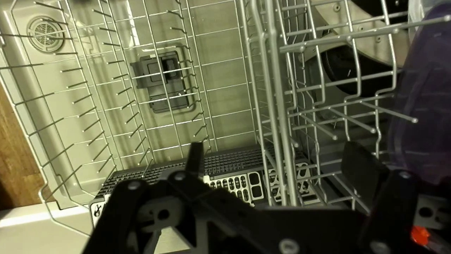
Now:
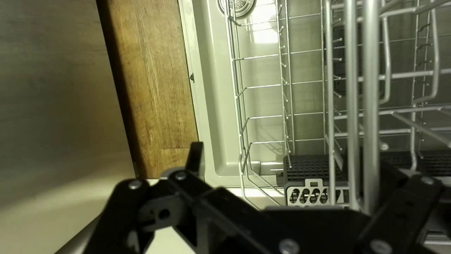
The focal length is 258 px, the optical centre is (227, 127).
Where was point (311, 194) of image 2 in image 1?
hidden
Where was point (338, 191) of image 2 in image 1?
hidden
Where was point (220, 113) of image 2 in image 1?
[56, 140]
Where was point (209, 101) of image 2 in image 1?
[40, 131]
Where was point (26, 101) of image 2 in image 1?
out of view
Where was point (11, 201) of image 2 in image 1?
out of view
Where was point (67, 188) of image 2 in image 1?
out of view
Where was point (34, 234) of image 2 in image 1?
out of view
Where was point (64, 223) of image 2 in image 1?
out of view
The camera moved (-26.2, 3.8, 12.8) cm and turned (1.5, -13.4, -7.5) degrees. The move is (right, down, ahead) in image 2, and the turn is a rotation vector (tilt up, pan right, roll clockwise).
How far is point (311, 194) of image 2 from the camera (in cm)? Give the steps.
In image 1: hidden, so can't triangulate
Depth ≈ 42.2 cm
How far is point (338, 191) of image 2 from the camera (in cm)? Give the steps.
In image 1: hidden, so can't triangulate
Depth ≈ 41.3 cm
